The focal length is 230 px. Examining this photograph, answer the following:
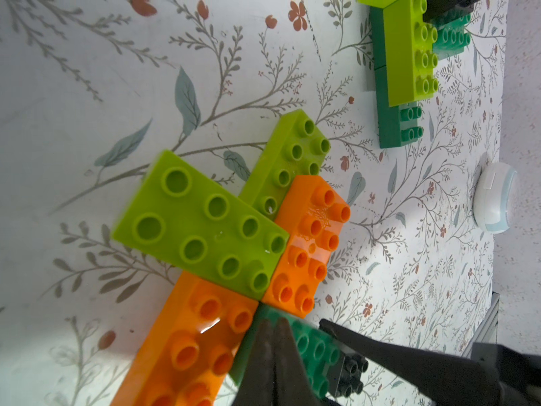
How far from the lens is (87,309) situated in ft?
0.31

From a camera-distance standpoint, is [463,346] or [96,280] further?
[463,346]

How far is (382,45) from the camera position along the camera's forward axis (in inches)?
6.85

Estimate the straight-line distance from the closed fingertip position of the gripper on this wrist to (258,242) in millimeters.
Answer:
35

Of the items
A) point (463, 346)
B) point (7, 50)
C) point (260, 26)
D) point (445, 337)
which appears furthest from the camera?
point (463, 346)

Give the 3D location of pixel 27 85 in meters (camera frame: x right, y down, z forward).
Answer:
(-0.085, -0.039, 0.081)

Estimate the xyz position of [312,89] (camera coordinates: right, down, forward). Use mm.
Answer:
(27, -70, 148)

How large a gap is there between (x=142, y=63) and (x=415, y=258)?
0.29 meters

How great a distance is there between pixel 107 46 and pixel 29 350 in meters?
0.11

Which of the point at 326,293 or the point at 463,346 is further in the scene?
the point at 463,346

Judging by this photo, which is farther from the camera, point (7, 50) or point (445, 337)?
point (445, 337)

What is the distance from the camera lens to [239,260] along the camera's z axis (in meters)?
0.09

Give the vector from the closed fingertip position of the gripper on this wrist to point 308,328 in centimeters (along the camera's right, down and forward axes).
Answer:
(1.7, 1.2, 2.3)

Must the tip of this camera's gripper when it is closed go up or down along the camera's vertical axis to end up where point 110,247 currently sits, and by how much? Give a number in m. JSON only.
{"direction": "up", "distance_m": 0.032}

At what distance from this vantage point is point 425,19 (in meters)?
0.16

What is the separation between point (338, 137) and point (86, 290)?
6.46 inches

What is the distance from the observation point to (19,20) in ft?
0.26

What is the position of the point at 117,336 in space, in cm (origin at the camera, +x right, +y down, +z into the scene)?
(-6.7, 5.5, 10.2)

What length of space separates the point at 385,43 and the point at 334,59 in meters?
0.05

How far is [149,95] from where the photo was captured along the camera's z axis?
10.1cm

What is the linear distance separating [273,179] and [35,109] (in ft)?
0.31

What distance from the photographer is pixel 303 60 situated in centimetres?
14.2

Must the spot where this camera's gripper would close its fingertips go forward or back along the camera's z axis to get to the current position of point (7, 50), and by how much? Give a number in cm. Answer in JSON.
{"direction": "back", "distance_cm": 1.8}

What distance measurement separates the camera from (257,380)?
6.4cm

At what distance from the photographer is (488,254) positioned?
42.5cm

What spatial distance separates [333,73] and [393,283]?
195 mm

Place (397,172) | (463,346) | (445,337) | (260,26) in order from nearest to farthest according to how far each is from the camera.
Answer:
(260,26) < (397,172) < (445,337) < (463,346)
